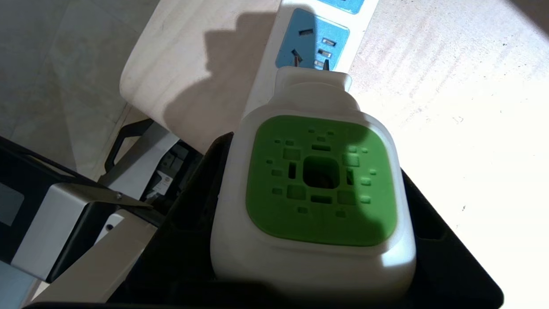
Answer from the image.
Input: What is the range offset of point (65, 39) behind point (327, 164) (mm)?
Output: roughly 897 millimeters
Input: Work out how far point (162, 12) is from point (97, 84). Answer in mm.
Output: roughly 1000 millimeters
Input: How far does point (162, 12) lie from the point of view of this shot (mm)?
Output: roughly 194 millimeters
